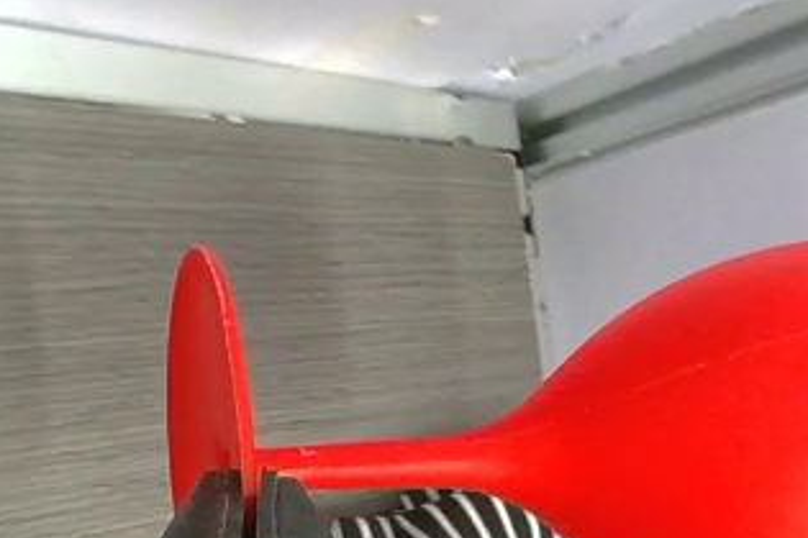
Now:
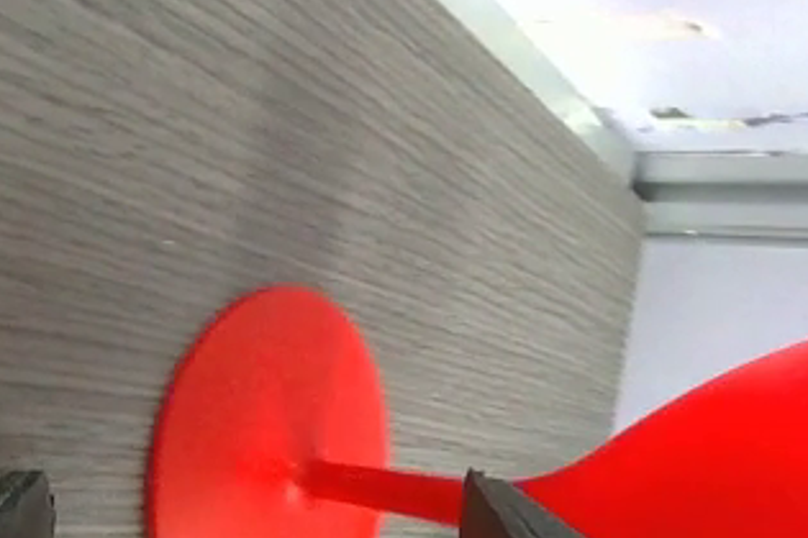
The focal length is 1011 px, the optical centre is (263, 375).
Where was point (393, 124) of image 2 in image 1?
[129, 214]
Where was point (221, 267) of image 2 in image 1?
out of view
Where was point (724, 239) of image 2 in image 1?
[624, 147]
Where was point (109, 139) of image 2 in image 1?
out of view
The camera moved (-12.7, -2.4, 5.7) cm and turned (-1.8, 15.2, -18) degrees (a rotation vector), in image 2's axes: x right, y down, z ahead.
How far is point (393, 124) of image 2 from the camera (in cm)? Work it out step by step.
In image 1: (129, 214)
Lens distortion: small
Without the rotation = (129, 214) rotated by (1.8, -15.2, 18) degrees = (-90, 90)
Parallax in x = -90 - 393 = -483 px
Pixels from centre = -90 - 263 = -353 px
Depth = (focal length * move right - pixels from centre * move ahead) / parallax = (1011 * (-12.7) - (-353) * 5.7) / (-483) = (-12839.7 - (-2012.1)) / (-483) = -10827.6 / (-483) = 22.4 cm
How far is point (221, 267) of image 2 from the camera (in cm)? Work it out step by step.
In image 1: out of view, so can't triangulate
Depth: about 18.0 cm
